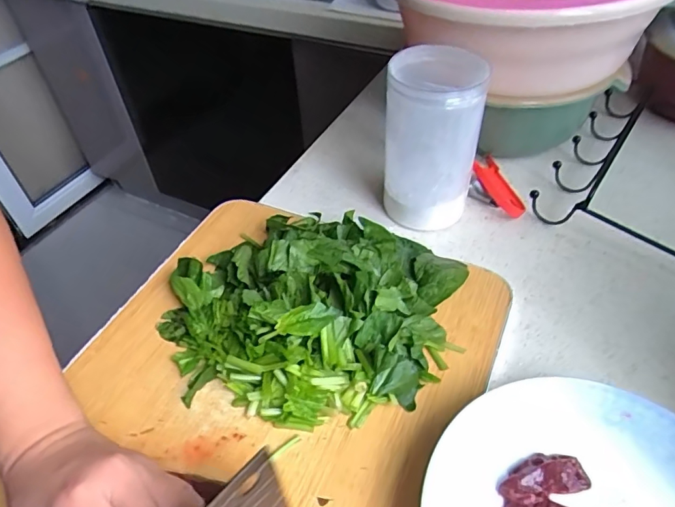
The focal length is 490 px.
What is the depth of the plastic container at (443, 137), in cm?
46.2
